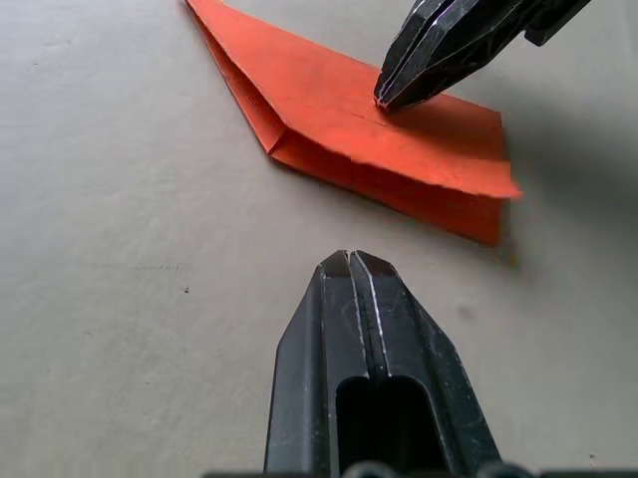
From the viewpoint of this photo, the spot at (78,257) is 8.9cm away.
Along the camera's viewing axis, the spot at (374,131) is 13.1cm out.
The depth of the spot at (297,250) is 10.4cm.
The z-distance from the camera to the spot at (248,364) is 8.5cm.
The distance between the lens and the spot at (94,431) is 7.2cm.
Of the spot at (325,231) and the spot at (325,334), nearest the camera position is the spot at (325,334).
